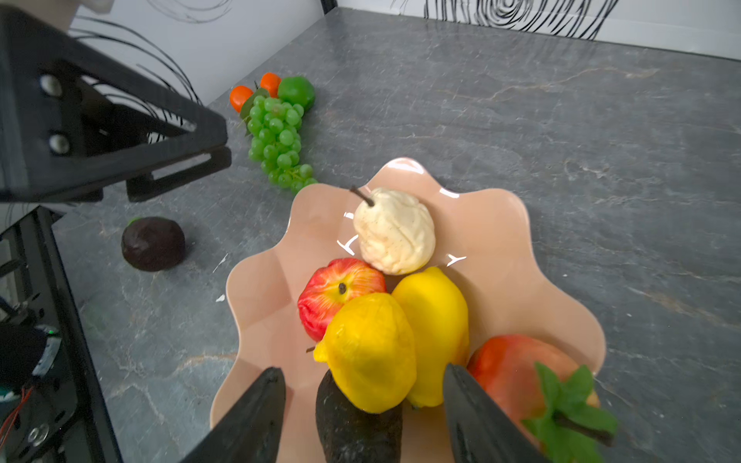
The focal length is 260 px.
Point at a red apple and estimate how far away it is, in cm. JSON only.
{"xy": [348, 278], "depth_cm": 18.9}
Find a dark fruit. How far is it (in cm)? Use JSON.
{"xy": [359, 436], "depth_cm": 13.2}
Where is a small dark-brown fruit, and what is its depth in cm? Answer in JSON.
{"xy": [153, 238], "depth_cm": 29.1}
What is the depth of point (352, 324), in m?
0.130
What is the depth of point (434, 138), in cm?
34.1
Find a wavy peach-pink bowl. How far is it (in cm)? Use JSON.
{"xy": [484, 256], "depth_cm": 21.3}
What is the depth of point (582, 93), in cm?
32.4
